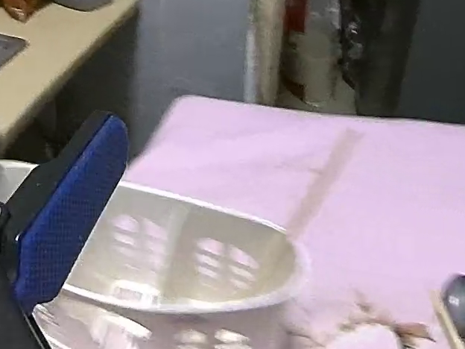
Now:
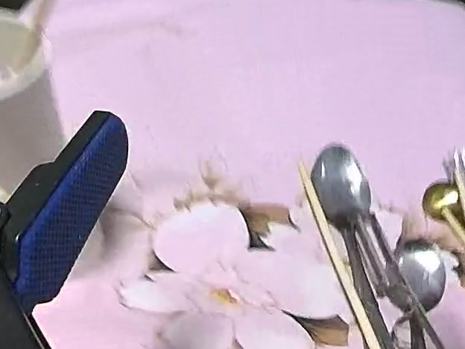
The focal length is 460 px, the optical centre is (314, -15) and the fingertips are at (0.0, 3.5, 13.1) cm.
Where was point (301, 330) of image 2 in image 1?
out of view
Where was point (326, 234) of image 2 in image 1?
[456, 344]
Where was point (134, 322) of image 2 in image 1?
out of view
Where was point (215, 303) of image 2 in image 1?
out of view
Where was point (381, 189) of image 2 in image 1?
out of view
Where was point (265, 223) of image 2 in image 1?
[411, 338]
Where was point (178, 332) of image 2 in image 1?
out of view
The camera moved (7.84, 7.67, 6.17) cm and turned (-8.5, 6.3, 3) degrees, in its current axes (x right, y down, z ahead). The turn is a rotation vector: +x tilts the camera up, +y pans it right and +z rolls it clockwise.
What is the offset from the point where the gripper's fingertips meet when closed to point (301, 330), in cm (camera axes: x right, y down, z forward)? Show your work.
In image 1: out of view, so can't triangulate
Estimated depth: about 17.3 cm
Right of the camera: about -0.6 cm
Down from the camera: about 16.4 cm
Offset = (right, down, depth) - fingertips = (-0.6, 16.4, 17.3) - (0.0, 3.5, 13.1) = (-0.6, 12.9, 4.2) cm
Between the fingers? no
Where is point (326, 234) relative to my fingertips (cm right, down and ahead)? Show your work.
In image 1: (456, 344)
Lens distortion: too large to triangulate
Estimated depth: about 23.0 cm
Right of the camera: about 0.7 cm
Down from the camera: about 13.9 cm
Offset = (right, down, depth) - fingertips = (0.7, 13.9, 23.0) - (0.0, 3.5, 13.1) = (0.7, 10.4, 9.9) cm
Between the fingers? no
